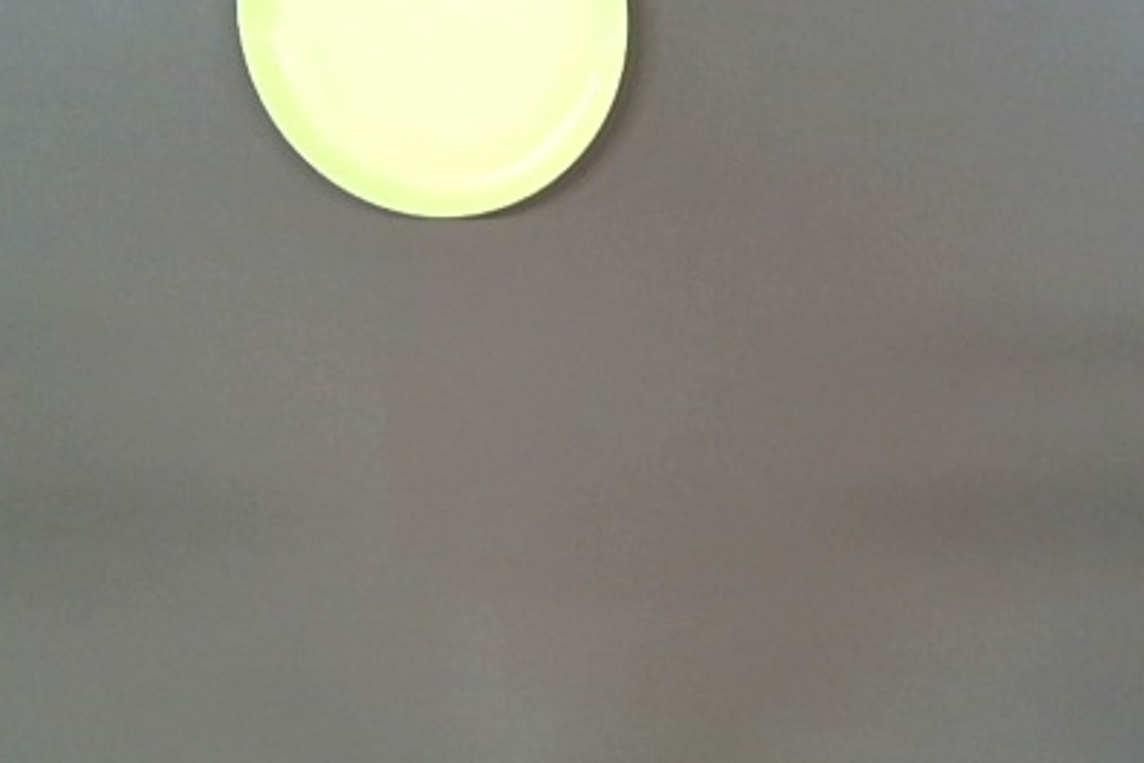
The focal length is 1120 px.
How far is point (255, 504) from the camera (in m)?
0.63
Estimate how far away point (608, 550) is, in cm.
63.9
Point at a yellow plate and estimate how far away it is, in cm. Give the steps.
Location: (434, 10)
Edge pixels: (238, 11), (628, 11)
Size in the image = 628 − 238 = 390 px
Physical size ≈ 18.6 cm
Depth = focal length × physical size / size in the image = 1120 × 18.6 / 390 = 53.4 cm
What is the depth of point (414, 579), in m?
0.65
